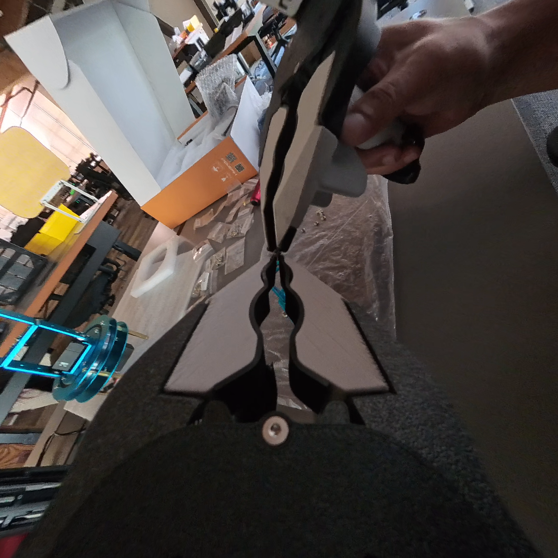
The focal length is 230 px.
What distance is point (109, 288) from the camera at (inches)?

78.3 inches

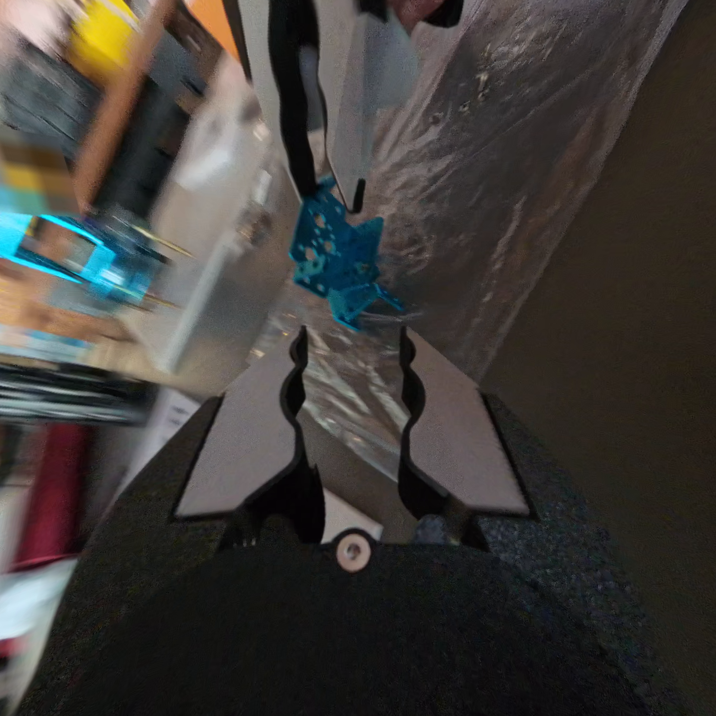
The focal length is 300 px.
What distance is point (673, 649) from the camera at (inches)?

3.7 inches

